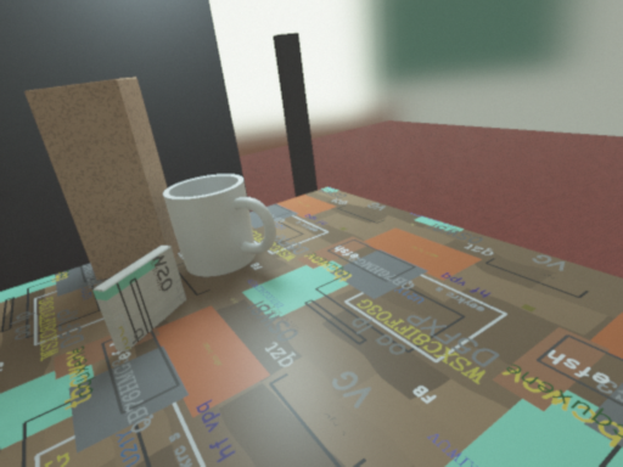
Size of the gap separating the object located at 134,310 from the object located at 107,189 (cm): 6
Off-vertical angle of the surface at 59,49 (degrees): 0
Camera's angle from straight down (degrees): 67
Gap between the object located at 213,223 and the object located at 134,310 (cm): 4
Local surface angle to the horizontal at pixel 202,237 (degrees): 89
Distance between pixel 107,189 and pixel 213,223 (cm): 10
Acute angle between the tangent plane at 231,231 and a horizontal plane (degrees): 89
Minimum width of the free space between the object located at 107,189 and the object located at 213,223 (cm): 1
